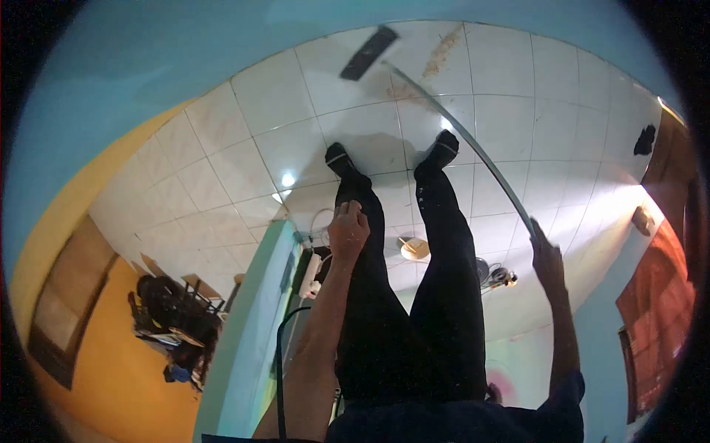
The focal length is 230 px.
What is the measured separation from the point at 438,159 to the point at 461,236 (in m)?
0.396

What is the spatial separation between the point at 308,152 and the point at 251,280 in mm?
575

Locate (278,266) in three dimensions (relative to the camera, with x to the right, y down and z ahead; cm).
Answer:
(-35.1, 17.0, 100.6)

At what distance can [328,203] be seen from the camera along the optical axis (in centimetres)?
105.3

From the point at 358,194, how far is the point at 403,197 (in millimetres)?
260

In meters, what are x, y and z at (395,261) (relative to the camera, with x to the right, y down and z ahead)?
(0.212, 0.162, 1.163)

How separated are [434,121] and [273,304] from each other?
99.0cm

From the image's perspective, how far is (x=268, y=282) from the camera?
3.005 feet

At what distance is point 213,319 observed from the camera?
198.1 cm

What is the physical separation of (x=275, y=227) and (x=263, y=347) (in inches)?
23.13

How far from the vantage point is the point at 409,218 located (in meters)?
1.064

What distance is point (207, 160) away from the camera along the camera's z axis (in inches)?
36.01

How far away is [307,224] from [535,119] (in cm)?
121.0

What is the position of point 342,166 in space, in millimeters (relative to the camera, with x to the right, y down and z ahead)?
(-47, -250, 882)

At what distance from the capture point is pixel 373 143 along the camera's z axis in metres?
0.850

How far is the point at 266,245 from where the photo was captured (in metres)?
1.009

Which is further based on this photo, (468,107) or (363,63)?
(468,107)

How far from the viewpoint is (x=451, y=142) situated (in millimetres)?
776

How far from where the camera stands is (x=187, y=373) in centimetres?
163.6
